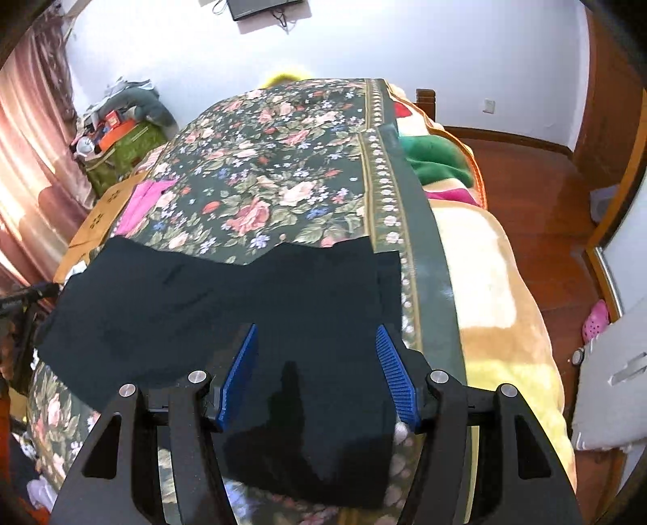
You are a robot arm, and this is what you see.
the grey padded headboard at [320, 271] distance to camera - No grey padded headboard visible.
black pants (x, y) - [210, 307]
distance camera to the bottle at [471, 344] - Not visible.
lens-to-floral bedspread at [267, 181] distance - 34.2 centimetres.
